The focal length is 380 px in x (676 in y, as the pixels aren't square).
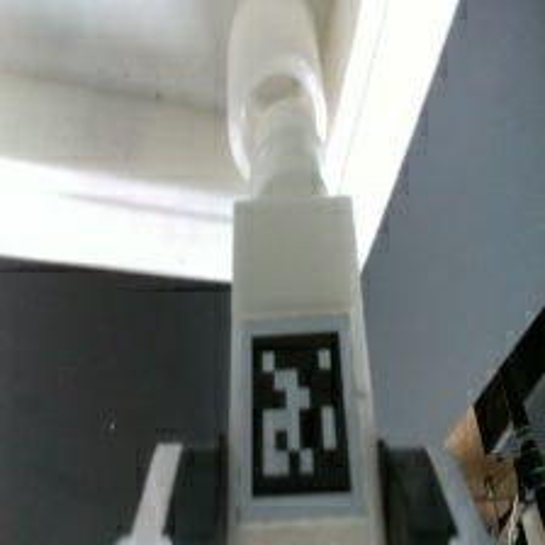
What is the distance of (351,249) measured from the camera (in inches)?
3.16

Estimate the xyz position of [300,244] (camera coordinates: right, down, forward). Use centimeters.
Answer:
(0.5, -0.3, 8.1)

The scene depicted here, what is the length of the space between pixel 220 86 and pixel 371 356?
0.152m

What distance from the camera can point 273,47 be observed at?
12.0cm

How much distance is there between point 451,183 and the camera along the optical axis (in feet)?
0.621

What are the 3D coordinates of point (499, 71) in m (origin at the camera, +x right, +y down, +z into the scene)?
(0.094, -0.047, 0.162)

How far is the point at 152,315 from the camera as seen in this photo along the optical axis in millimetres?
214

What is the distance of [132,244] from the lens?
14.4cm

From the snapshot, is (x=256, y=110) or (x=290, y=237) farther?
(x=256, y=110)

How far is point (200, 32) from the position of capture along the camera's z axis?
5.55 inches

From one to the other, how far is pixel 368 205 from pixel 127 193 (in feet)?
0.294

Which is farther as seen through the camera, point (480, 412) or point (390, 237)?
point (480, 412)

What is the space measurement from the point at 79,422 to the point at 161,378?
64 mm

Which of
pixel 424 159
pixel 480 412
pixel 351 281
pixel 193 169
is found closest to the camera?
pixel 351 281

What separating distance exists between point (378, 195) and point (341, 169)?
17 millimetres

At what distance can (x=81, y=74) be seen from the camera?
0.472ft

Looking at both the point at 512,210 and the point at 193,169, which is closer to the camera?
the point at 193,169

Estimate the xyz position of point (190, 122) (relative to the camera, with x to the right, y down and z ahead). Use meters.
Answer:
(-0.034, -0.032, 0.151)

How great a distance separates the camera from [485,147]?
7.11 inches

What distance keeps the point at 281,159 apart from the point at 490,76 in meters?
0.118

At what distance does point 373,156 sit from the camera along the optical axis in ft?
0.455

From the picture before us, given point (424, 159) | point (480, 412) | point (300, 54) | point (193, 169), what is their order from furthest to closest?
point (480, 412)
point (424, 159)
point (193, 169)
point (300, 54)

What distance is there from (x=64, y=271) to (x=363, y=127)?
0.151 metres
